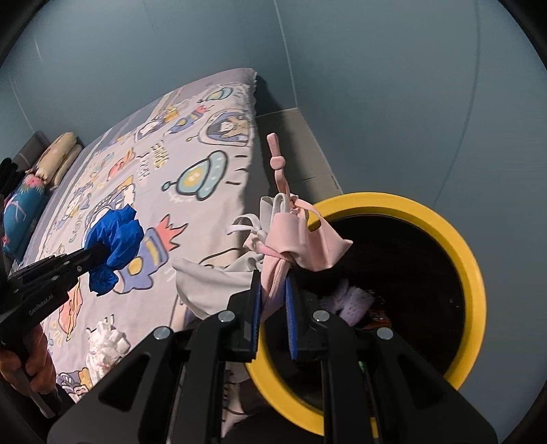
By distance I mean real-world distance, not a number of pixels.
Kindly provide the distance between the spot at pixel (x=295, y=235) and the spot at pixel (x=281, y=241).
Just about 0.9 cm.

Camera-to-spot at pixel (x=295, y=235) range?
I'd say 11.3 cm.

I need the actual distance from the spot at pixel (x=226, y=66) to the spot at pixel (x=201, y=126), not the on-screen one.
About 100.8 cm, straight-line.

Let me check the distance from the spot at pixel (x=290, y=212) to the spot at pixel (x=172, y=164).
I'd say 50.0 cm.

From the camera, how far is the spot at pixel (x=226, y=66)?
Approximately 119.3 cm.

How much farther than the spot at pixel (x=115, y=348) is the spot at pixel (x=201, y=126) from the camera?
Depth difference is 38.6 cm.

